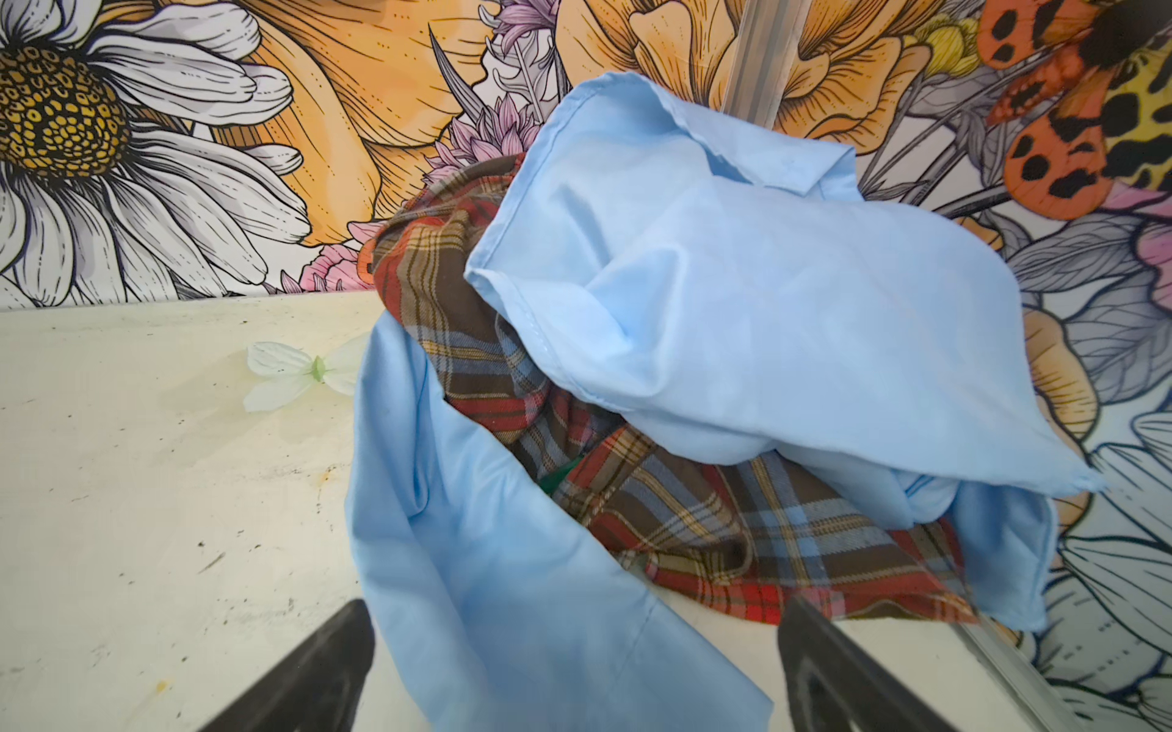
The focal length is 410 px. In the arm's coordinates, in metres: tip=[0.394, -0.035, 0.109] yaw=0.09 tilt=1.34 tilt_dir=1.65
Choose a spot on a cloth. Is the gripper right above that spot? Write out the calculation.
Cloth: pixel (759, 311)
Spot straight below the gripper: (558, 724)
Gap right in the picture: about 0.070 m
Gap up in the picture: about 0.095 m
Picture right, in the arm's axes = (cos(yaw), sin(yaw)) = (cos(0.09), sin(0.09)) = (0.996, 0.090)
Picture up, in the arm's axes = (-sin(yaw), cos(yaw)) = (-0.090, 0.996)
Move = gap right * picture right + gap up * picture up = 0.070 * (0.996, 0.090) + 0.095 * (-0.090, 0.996) = (0.061, 0.101) m
Goal = tip + move = (0.394, -0.035) + (0.061, 0.101) = (0.455, 0.066) m
Length of the move = sqrt(0.061^2 + 0.101^2) = 0.118 m
Lined up (within 0.02 m)? 0.118 >= 0.02, so no
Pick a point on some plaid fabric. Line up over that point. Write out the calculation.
Plaid fabric: pixel (746, 535)
Spot straight below the gripper: (558, 724)
Gap right in the picture: about 0.082 m
Gap up in the picture: about 0.060 m
Picture right, in the arm's axes = (cos(yaw), sin(yaw)) = (cos(0.09), sin(0.09)) = (0.996, 0.090)
Picture up, in the arm's axes = (-sin(yaw), cos(yaw)) = (-0.090, 0.996)
Move = gap right * picture right + gap up * picture up = 0.082 * (0.996, 0.090) + 0.060 * (-0.090, 0.996) = (0.076, 0.067) m
Goal = tip + move = (0.394, -0.035) + (0.076, 0.067) = (0.470, 0.032) m
Length of the move = sqrt(0.076^2 + 0.067^2) = 0.101 m
Lined up before the move (within 0.02 m)? 0.101 >= 0.02, so no
